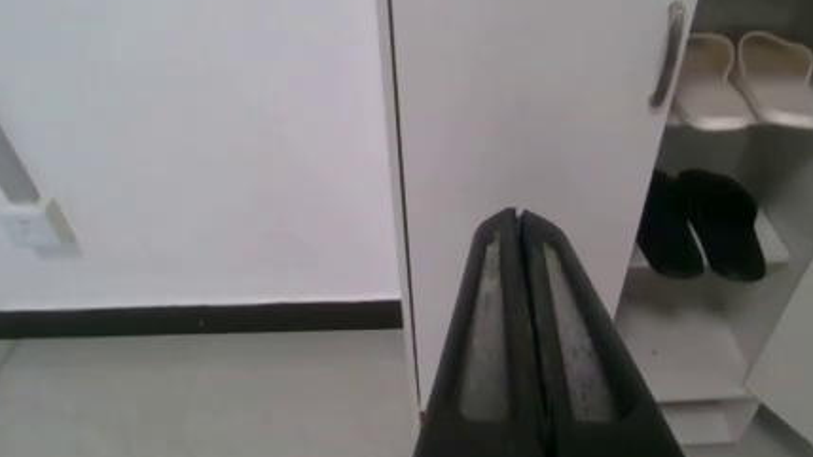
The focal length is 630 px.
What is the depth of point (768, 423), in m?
0.947
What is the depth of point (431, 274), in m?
0.618
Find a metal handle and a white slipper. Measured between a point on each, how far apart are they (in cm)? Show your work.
Metal handle: pixel (679, 6), depth ≈ 45.4 cm
White slipper: pixel (776, 59), depth ≈ 63.7 cm
Gap in the image plane ≈ 16.1 cm
Depth gap = 63.7 − 45.4 = 18.3 cm
Distance = √(gap in the image plane² + depth gap²) = √(16.1² + 18.3²) = 24.4 cm
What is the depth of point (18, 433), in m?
0.911
